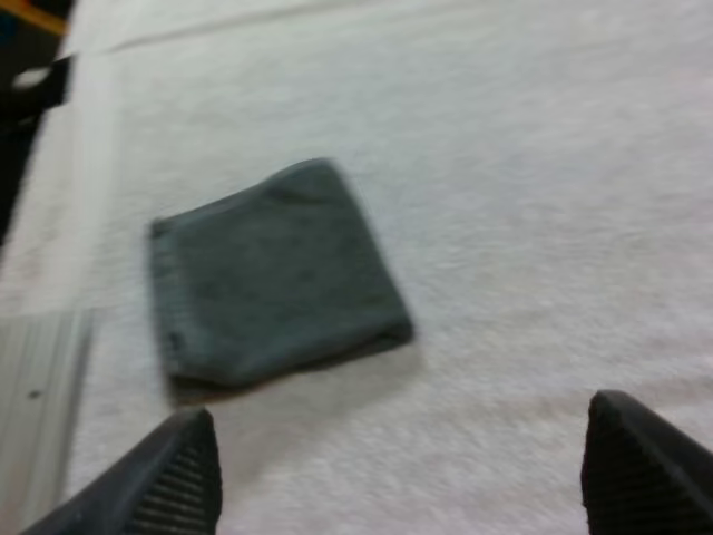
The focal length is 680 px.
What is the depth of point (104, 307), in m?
0.43
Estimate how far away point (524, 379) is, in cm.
37.3
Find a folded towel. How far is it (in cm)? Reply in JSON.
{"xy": [274, 274], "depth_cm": 41.4}
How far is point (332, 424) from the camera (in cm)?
36.8
